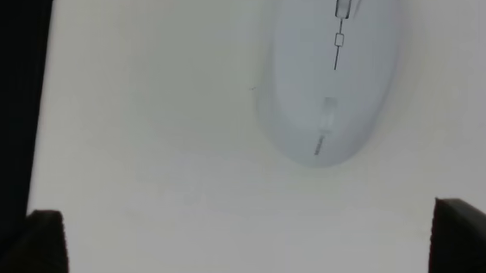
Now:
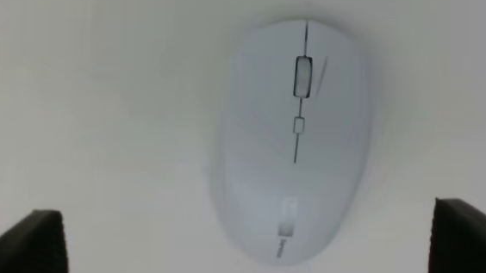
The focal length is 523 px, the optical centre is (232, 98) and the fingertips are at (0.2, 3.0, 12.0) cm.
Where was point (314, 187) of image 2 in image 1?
[350, 93]
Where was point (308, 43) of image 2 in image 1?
out of view
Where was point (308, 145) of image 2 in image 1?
[346, 57]
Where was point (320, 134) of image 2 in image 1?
[355, 53]
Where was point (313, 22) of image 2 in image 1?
out of view
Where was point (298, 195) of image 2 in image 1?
[336, 99]
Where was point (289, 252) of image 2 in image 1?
[325, 151]
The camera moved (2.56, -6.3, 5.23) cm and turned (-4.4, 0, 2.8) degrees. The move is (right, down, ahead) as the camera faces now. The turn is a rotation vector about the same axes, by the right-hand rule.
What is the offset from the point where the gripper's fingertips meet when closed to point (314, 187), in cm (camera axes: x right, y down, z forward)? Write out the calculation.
In image 1: (350, 93)
Lens distortion: small
Without the rotation = (350, 93) rotated by (4.4, 0, -2.8) degrees = (349, 47)
Disparity in y = 47 − 187 = -140 px
Pixels from centre = 47 − 98 = -51 px
Depth = (focal length × move down − pixels from centre × move ahead) ÷ disparity = (523 × (-6.3) − (-51) × 5.23) ÷ (-140) = (-3294.9 − (-266.73)) ÷ (-140) = -3028.17 ÷ (-140) = 21.6 cm
Right of the camera = (x − centre x) × depth ÷ focal length = (314 − 232) × 21.6 ÷ 523 = 3.4 cm
Down from the camera = (y − centre y) × depth ÷ focal length = (187 − 98) × 21.6 ÷ 523 = 3.7 cm
Offset = (right, down, depth) − fingertips = (3.4, 3.7, 21.6) − (0.2, 3.0, 12.0) = (3.2, 0.7, 9.6) cm
Between the fingers? no
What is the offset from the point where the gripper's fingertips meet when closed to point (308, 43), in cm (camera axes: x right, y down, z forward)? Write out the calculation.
In image 1: out of view, so can't triangulate
Depth ≈ 20.9 cm
Right of the camera = (x − centre x) × depth ÷ focal length = (308 − 232) × 20.9 ÷ 523 = 3.0 cm
Down from the camera = (y − centre y) × depth ÷ focal length = (43 − 98) × 20.9 ÷ 523 = -2.2 cm
Offset = (right, down, depth) − fingertips = (3.0, -2.2, 20.9) − (0.2, 3.0, 12.0) = (2.8, -5.2, 8.9) cm
Between the fingers? no
